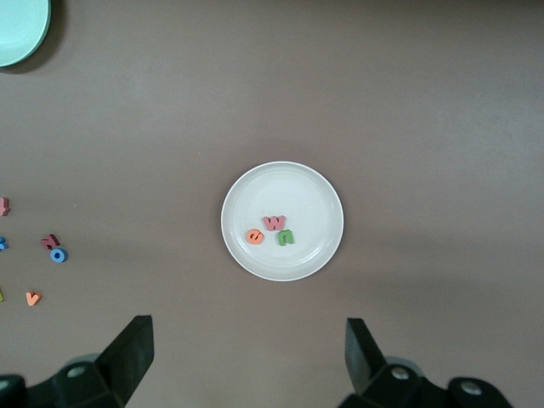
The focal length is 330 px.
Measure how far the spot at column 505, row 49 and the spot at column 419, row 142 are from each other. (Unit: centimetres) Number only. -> 18.3
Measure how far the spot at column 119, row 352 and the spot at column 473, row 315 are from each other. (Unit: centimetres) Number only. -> 61.7
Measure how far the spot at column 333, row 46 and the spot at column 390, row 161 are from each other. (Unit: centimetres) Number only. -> 20.2
